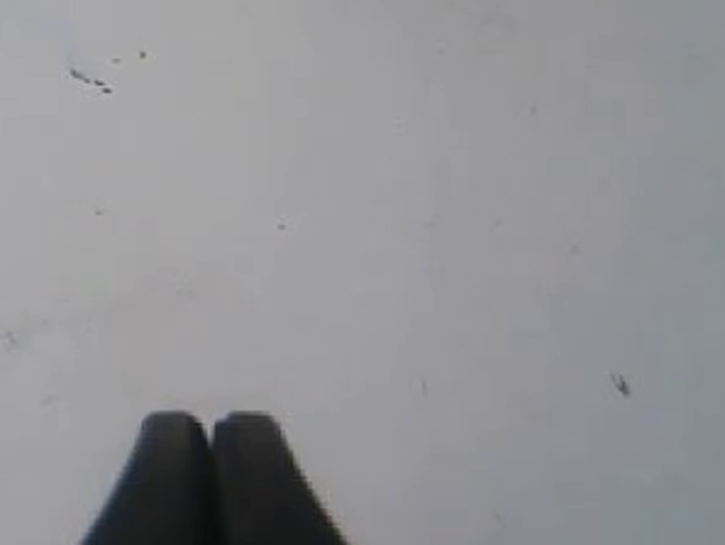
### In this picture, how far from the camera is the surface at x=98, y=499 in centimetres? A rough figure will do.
21 cm

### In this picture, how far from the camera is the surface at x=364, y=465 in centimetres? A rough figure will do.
23 cm

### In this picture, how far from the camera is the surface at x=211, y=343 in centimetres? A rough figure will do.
24 cm

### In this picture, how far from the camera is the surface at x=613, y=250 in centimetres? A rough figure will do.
27 cm

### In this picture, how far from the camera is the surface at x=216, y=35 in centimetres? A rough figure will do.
29 cm

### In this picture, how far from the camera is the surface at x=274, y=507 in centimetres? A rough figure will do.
10 cm

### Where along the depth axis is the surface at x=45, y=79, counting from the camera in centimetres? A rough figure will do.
28 cm

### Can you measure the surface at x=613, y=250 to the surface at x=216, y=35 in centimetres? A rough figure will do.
11 cm

